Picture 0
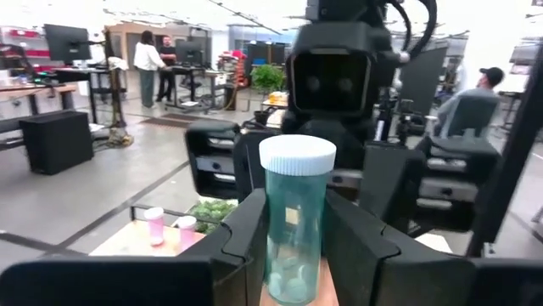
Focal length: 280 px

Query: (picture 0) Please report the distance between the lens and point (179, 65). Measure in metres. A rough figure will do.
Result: 5.3 metres.
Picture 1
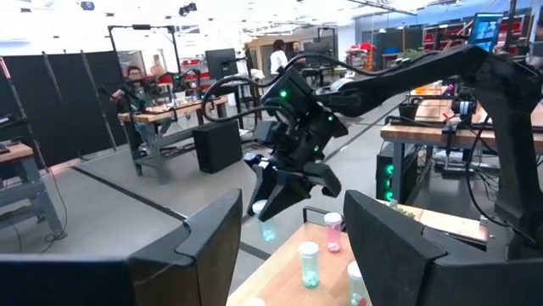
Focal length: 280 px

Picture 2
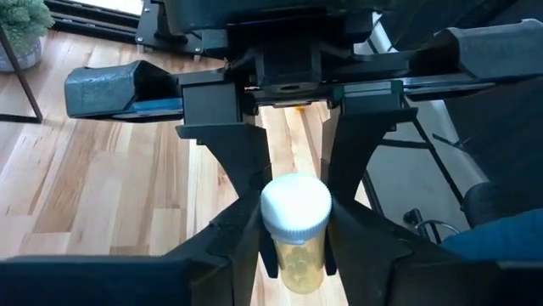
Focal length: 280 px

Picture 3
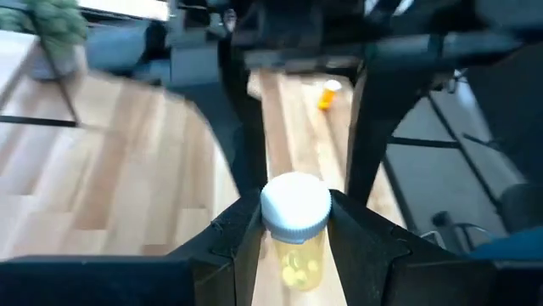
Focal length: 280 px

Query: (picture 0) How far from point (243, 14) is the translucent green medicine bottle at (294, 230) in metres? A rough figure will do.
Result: 5.6 metres.
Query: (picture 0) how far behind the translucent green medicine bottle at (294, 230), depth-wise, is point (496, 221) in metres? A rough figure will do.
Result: 0.5 metres.
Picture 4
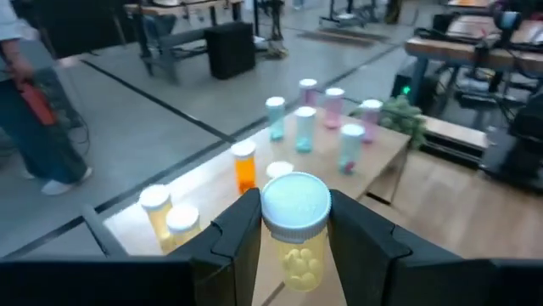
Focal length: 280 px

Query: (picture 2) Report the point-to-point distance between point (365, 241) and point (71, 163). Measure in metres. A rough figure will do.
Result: 0.4 metres.
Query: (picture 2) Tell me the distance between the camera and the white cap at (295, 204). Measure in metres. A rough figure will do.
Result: 0.1 metres.
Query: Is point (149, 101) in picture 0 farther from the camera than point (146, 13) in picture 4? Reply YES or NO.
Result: YES.
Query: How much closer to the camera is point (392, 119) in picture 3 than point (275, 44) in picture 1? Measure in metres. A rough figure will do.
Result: 4.5 metres.
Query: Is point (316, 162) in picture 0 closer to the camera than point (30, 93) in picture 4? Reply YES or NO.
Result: YES.
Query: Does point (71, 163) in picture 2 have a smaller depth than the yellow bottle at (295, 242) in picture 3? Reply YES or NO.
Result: NO.
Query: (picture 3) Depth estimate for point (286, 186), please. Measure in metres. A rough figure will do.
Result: 0.1 metres.
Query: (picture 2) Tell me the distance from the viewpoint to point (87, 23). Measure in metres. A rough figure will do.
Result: 0.5 metres.
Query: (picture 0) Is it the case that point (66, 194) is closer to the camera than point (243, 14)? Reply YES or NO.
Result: YES.
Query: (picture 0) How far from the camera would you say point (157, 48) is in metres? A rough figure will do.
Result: 5.3 metres.
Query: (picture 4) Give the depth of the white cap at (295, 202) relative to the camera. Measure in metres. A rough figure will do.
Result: 0.1 metres.
